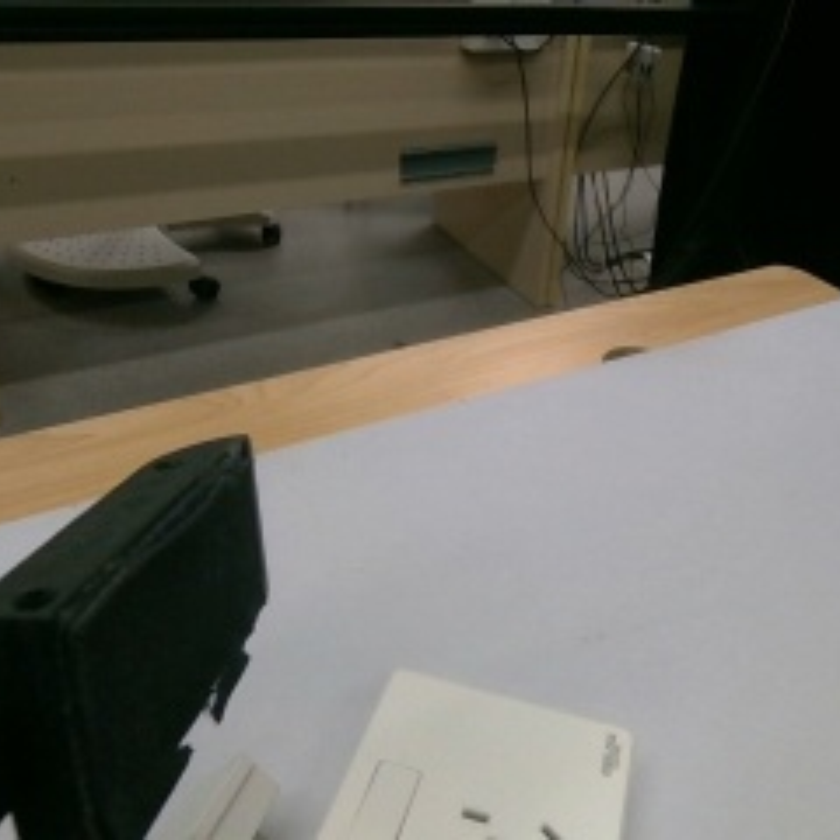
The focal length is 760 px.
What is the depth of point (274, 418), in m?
0.441
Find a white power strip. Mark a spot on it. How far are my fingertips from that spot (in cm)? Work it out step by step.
Where the fingertips would meet: at (583, 470), depth ≈ 11.4 cm
White power strip: at (477, 764), depth ≈ 23.7 cm
Ahead = object depth - fingertip depth = 23.7 - 11.4 = 12.3 cm
Right of the fingertips ≈ -2.2 cm
Down from the fingertips ≈ 10.0 cm
Total distance = sqrt(ahead^2 + right^2 + down^2) = sqrt(12.3^2 + (-2.2)^2 + 10.0^2) = 16.0 cm
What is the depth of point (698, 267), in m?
1.562
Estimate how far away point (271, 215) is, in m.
2.009
